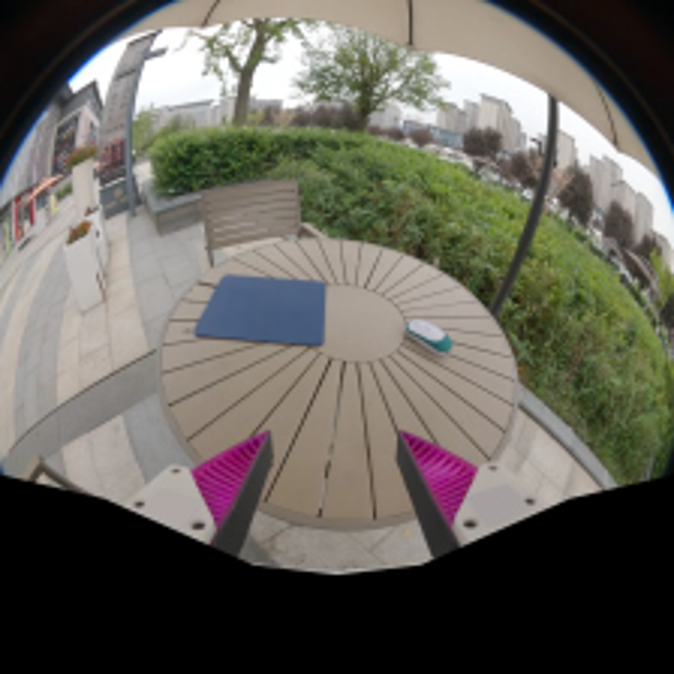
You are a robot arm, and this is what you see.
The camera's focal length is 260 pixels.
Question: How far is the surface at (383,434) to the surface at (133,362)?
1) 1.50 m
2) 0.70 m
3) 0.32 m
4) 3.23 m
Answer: 1

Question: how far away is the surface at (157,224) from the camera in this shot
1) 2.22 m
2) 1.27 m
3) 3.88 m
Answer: 1

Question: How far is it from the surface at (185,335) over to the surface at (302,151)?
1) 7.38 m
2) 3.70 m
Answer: 2

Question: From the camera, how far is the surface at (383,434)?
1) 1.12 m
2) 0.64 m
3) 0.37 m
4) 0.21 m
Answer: 3

